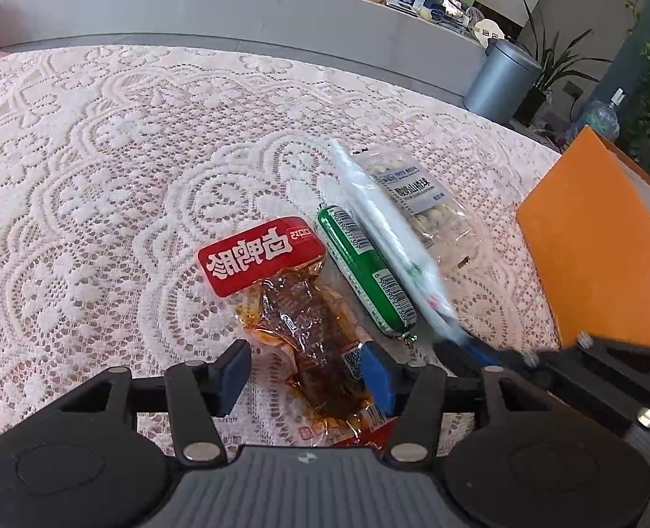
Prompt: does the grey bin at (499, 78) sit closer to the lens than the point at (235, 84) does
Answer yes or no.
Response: No

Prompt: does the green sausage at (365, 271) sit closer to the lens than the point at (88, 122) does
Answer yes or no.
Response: Yes

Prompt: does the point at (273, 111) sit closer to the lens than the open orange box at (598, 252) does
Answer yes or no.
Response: No

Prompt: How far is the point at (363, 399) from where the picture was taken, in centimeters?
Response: Approx. 16.1cm

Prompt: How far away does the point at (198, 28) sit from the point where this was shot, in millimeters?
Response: Approx. 1204mm

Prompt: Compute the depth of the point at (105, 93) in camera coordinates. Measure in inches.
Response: Approx. 9.9in

